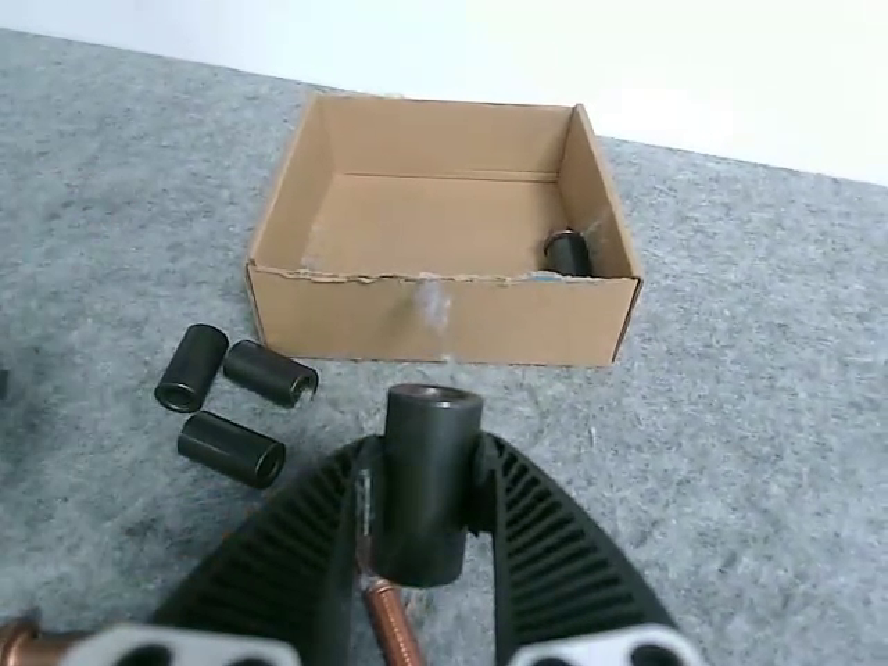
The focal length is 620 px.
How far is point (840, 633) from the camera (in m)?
0.196
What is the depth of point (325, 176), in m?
0.353
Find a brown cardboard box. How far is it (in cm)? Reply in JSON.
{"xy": [411, 214], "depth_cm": 35.0}
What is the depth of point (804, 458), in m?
0.245
